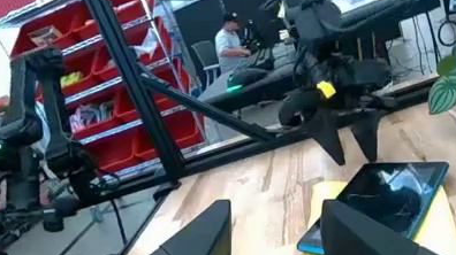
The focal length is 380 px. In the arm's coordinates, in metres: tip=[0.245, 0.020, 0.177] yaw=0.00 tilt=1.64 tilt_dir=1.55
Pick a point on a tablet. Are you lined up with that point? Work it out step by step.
Tablet: at (385, 201)
Spot straight below the gripper: below the picture
Error right in the picture ~ 0.095 m
Error up in the picture ~ 0.289 m
Picture right, in the arm's axes = (cos(yaw), sin(yaw)) = (cos(0.00), sin(0.00)) = (1.000, 0.000)
Picture up, in the arm's axes = (-sin(yaw), cos(yaw)) = (0.000, 1.000)
Move = error right * picture right + error up * picture up = 0.095 * (1.000, 0.000) + 0.289 * (0.000, 1.000) = (0.095, 0.289) m
Goal = tip + move = (0.245, 0.020) + (0.095, 0.289) = (0.340, 0.309) m
Distance to move = sqrt(0.095**2 + 0.289**2) = 0.304 m
Lined up (within 0.02 m)? 0.304 >= 0.02, so no
